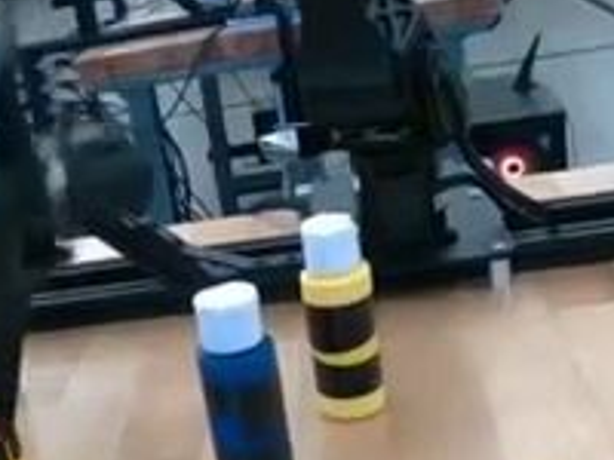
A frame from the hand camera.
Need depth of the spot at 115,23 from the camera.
about 83.7 in
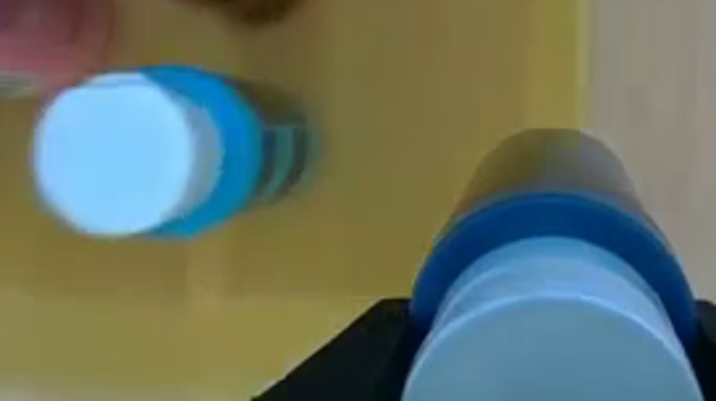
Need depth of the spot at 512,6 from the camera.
about 9.2 in
